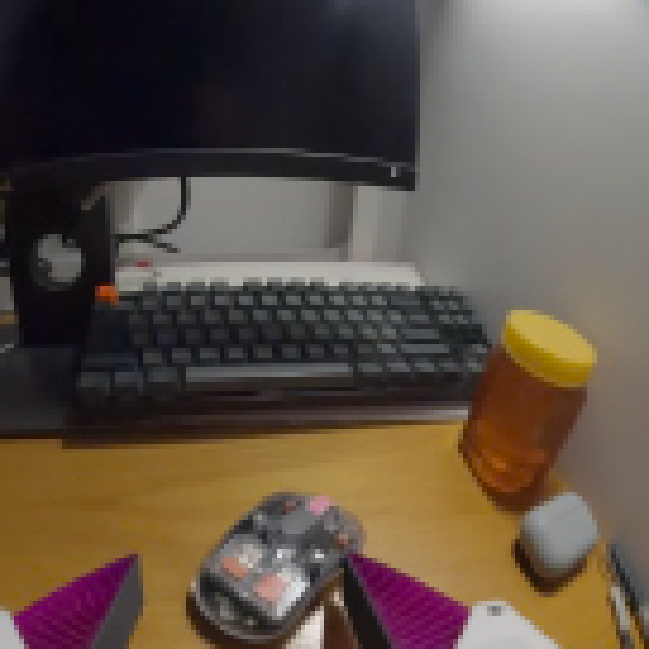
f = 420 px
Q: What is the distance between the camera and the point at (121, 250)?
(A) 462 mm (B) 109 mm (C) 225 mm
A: A
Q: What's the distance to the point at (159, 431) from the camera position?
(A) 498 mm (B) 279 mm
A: B
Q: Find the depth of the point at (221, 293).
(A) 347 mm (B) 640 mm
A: A
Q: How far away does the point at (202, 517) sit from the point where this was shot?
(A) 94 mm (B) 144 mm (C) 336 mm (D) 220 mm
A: D
